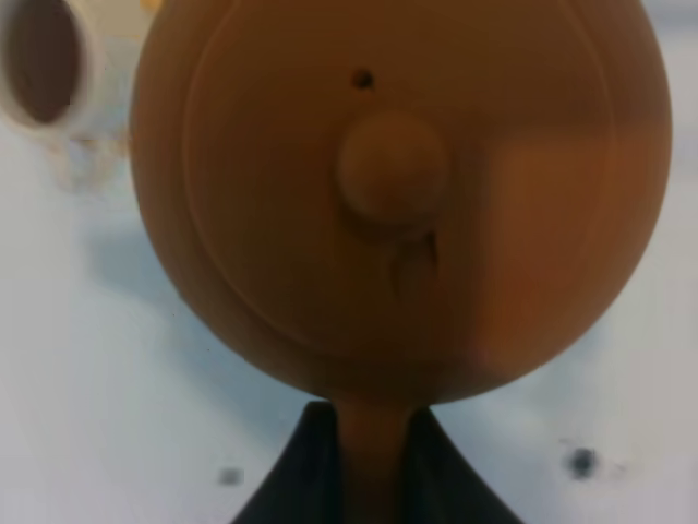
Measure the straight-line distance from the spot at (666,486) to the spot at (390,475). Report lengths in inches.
5.9 inches.
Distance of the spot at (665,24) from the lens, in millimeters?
186 millimeters.
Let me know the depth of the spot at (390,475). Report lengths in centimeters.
10.3 centimeters.
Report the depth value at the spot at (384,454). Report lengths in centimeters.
10.2 centimeters.
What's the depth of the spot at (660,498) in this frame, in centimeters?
21.4 centimeters.
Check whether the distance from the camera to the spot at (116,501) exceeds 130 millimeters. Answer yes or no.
Yes.
